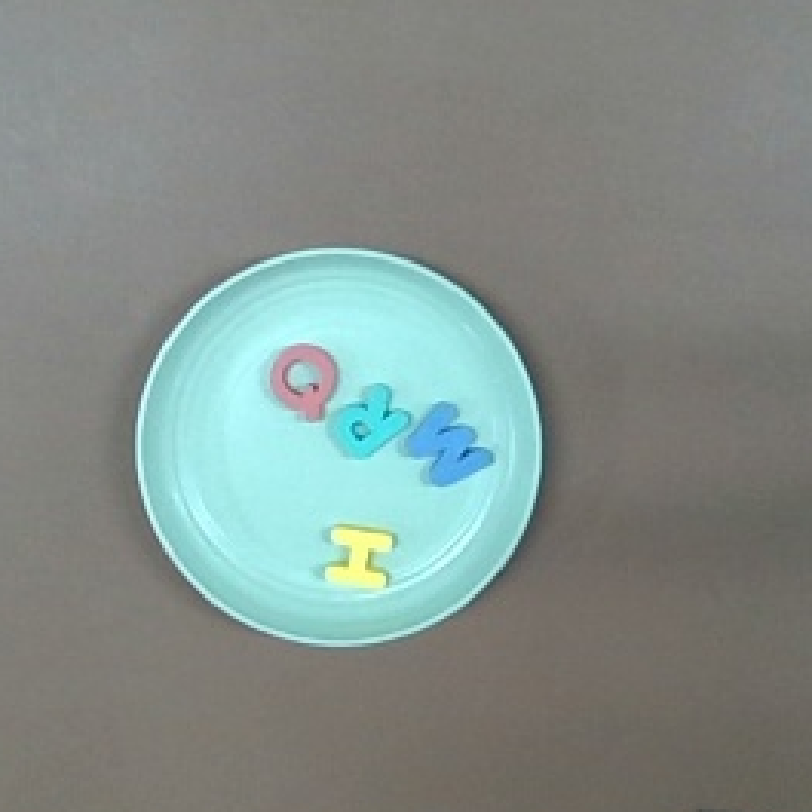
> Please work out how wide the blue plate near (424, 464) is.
About 19.9 cm, judging by the image.
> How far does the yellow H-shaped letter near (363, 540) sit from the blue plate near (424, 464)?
Best guess: 5.0 cm.
